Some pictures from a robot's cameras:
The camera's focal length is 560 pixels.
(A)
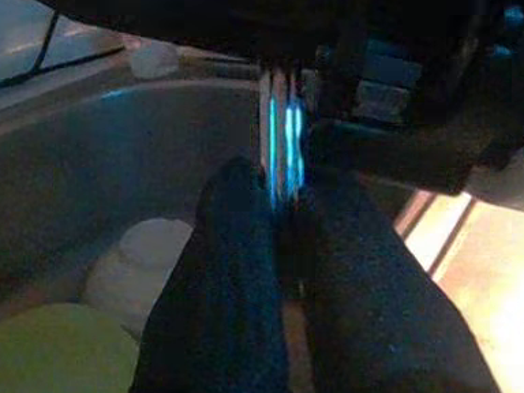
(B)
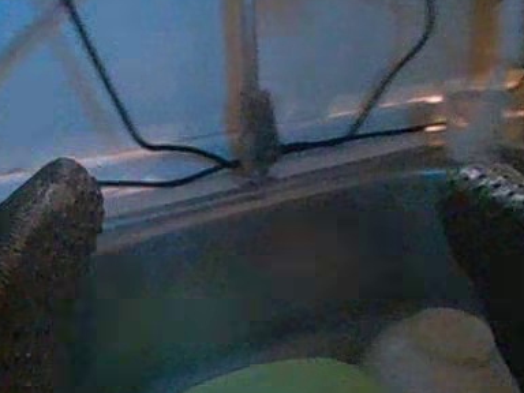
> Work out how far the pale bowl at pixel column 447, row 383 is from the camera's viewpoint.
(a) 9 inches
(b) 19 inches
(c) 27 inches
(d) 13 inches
(b) 19 inches
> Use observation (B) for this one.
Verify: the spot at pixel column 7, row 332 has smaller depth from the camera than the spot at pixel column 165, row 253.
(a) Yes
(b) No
(a) Yes
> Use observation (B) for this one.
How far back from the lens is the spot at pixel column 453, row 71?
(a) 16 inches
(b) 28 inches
(b) 28 inches
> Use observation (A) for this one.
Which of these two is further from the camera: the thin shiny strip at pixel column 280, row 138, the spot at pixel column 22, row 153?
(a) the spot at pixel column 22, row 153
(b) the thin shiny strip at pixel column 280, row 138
(a) the spot at pixel column 22, row 153
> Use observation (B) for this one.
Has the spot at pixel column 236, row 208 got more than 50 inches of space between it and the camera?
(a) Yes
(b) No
(b) No
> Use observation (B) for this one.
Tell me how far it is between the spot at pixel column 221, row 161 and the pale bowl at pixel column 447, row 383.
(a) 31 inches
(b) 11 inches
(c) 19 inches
(b) 11 inches
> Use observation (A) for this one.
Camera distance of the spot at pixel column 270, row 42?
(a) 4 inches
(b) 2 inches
(a) 4 inches
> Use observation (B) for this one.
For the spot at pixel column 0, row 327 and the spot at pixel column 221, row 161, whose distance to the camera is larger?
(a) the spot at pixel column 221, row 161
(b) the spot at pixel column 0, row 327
(a) the spot at pixel column 221, row 161
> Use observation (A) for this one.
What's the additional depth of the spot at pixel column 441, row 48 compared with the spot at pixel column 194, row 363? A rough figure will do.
1 inch
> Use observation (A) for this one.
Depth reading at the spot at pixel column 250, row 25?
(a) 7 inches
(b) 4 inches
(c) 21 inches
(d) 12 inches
(b) 4 inches
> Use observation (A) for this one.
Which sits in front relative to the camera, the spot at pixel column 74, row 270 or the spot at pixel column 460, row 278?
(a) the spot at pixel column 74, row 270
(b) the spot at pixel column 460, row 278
(b) the spot at pixel column 460, row 278
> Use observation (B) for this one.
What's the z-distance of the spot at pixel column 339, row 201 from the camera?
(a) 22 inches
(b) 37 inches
(a) 22 inches
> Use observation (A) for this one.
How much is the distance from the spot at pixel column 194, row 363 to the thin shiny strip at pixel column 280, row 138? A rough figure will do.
2 inches
